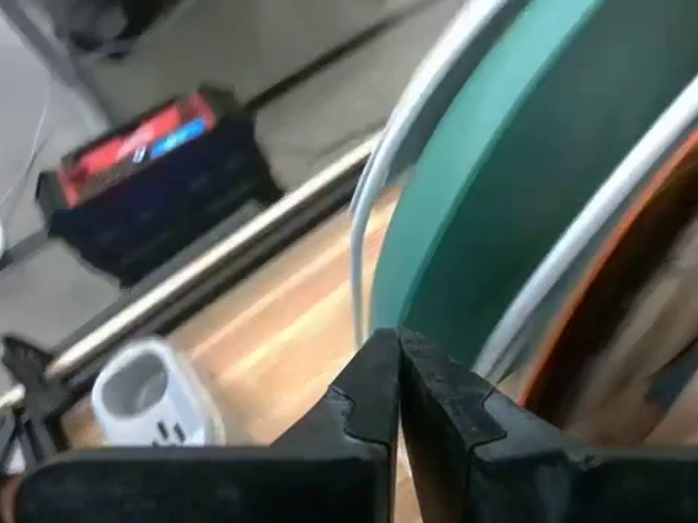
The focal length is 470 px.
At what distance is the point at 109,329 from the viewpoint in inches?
13.95

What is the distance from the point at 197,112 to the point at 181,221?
0.285m

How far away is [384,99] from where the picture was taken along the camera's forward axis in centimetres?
155.9

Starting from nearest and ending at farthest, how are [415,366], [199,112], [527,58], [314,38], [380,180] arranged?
[415,366] → [527,58] → [380,180] → [199,112] → [314,38]

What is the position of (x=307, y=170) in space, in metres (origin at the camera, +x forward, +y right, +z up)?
(1.462, -0.128, 0.281)

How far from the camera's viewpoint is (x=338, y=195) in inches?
14.90

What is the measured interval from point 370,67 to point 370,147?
1.368 meters

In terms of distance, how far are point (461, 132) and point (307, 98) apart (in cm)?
159.0

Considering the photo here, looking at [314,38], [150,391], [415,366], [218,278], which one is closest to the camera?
[415,366]

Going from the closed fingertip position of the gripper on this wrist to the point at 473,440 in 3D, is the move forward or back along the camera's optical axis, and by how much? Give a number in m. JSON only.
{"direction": "back", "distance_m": 0.050}

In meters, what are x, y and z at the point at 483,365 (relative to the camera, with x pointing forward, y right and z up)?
(0.140, 0.040, -0.031)

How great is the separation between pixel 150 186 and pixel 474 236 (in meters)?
1.097

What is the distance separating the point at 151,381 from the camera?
304 mm

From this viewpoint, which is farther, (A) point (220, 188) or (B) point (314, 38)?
(B) point (314, 38)

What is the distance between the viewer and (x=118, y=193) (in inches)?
41.80

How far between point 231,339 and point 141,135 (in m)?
0.916

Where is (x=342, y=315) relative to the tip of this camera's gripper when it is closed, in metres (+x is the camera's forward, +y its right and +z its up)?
(0.232, -0.016, -0.019)

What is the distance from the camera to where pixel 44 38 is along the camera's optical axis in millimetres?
1611

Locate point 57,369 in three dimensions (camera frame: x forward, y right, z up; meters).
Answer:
(0.339, -0.210, -0.078)

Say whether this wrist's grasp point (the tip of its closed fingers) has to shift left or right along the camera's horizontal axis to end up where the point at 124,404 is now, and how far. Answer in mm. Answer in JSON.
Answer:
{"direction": "left", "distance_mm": 150}

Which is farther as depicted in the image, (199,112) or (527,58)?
(199,112)

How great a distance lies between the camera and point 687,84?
11.7 centimetres

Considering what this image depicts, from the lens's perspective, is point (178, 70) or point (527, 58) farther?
point (178, 70)

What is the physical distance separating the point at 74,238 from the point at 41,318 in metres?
0.443

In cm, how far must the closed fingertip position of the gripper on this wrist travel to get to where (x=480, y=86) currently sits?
6.9

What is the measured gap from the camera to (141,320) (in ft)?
1.158

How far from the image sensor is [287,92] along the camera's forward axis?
164.1cm
